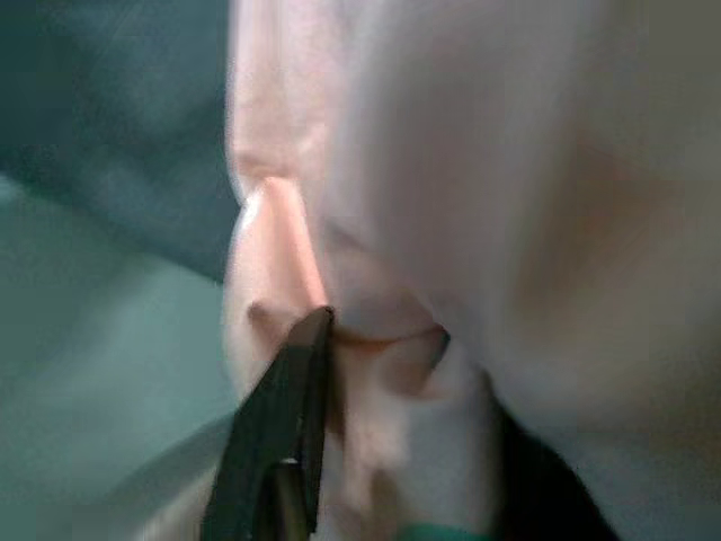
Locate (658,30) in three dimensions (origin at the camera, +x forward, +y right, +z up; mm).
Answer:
(80, 52, 41)

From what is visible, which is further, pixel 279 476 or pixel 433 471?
pixel 433 471

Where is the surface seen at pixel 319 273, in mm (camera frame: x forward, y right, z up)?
(103, -10, -2)

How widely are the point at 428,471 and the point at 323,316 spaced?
0.126 ft

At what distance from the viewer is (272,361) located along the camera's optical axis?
8.8 cm

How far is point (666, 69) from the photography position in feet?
0.27

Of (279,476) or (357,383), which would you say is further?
(357,383)

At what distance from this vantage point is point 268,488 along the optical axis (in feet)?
0.23

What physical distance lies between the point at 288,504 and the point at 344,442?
2.1 cm

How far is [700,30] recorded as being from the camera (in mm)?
77

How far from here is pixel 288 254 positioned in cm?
10.8

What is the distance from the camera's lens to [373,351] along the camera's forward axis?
0.314ft

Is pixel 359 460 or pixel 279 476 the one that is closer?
pixel 279 476

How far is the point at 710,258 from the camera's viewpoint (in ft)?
0.27

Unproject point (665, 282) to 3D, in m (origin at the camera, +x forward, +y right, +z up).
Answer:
(0.092, 0.061, -0.003)

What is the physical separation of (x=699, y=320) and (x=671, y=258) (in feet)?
0.04

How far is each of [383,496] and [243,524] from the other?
0.04 m

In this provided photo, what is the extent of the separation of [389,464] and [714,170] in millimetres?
82

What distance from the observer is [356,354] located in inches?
3.75

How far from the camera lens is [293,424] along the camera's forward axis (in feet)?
0.25
